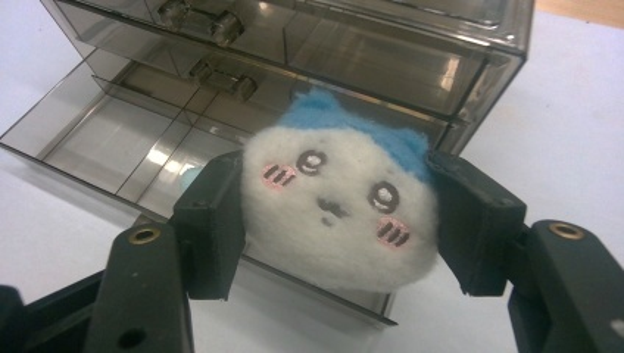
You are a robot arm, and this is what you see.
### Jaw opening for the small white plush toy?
1.8 inches.

